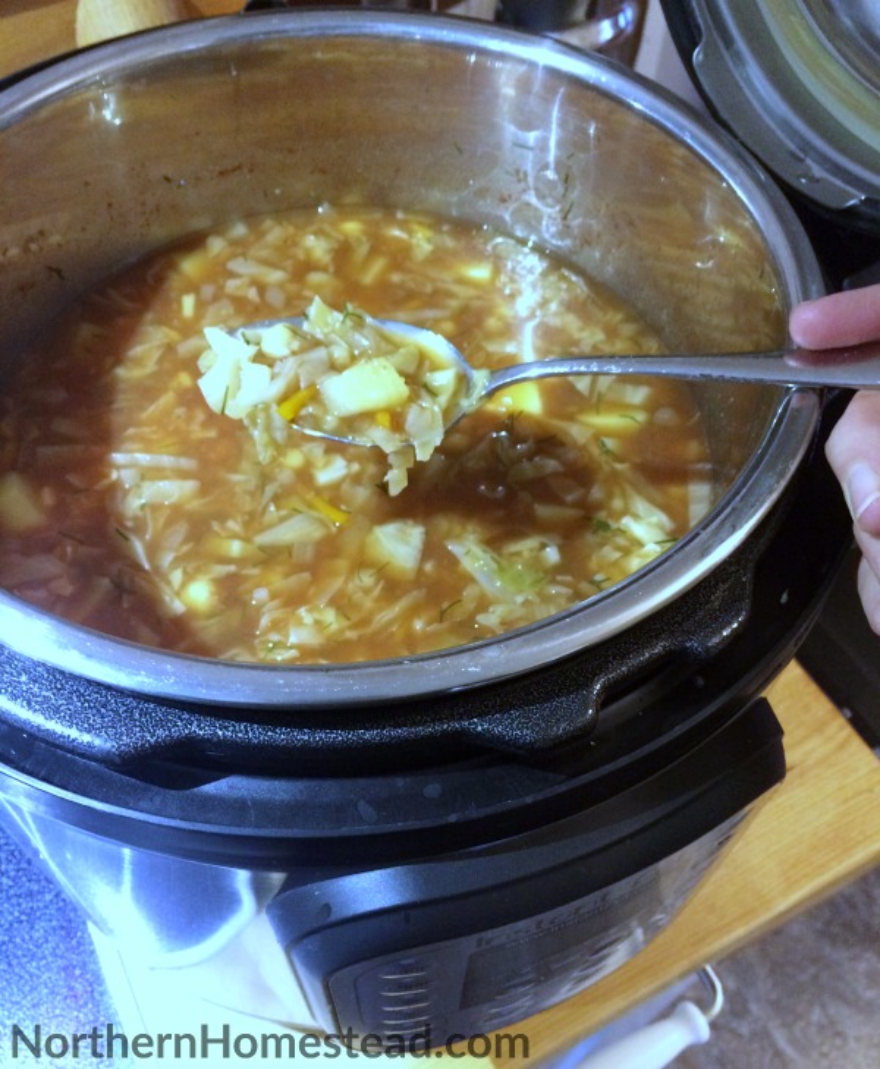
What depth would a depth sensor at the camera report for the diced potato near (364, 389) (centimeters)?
38.8

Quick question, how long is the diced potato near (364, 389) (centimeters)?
2.1

